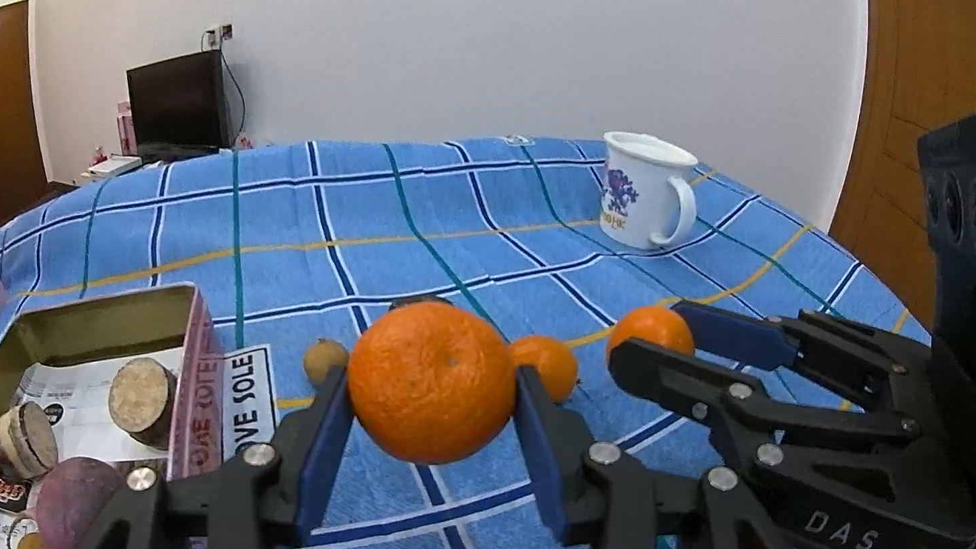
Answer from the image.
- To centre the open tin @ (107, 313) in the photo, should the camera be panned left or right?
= left
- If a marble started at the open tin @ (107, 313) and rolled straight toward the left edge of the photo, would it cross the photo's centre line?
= no
